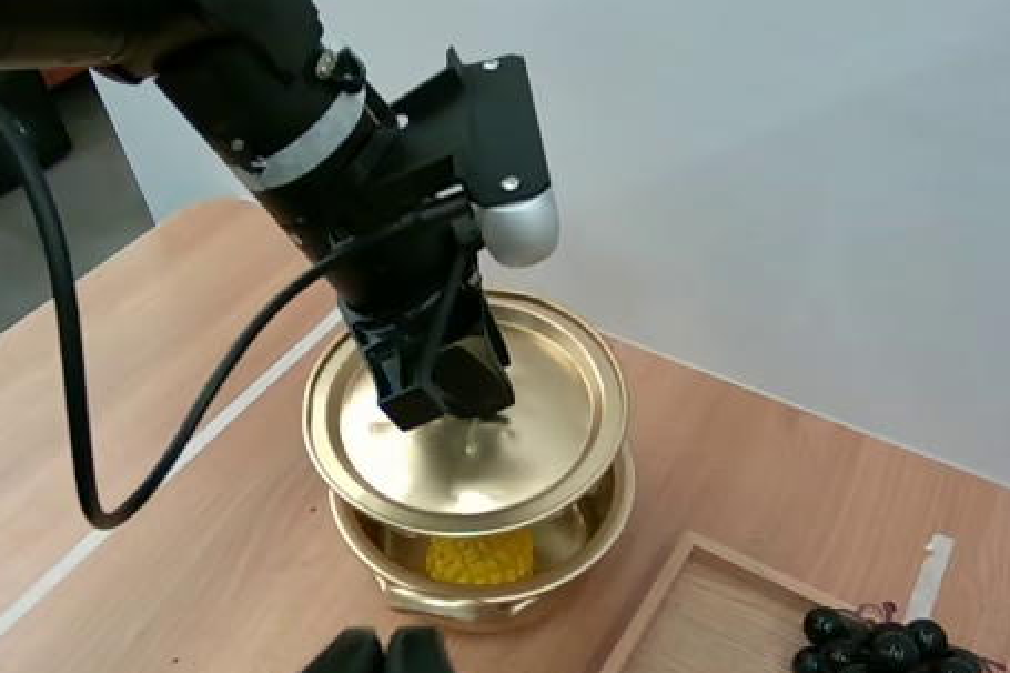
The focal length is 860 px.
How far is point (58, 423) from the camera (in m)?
0.604
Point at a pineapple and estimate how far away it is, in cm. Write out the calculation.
Pixel: (480, 558)
Edge pixels: (424, 566), (532, 555)
Apparent size = √((532 − 424)² + (566 − 555)²) = 109 px
Real size ≈ 5.7 cm
Depth = focal length × real size / apparent size = 860 × 5.7 / 109 = 45.0 cm
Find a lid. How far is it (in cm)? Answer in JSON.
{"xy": [476, 432], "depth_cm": 44.5}
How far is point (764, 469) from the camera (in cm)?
55.1
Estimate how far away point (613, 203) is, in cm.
55.8
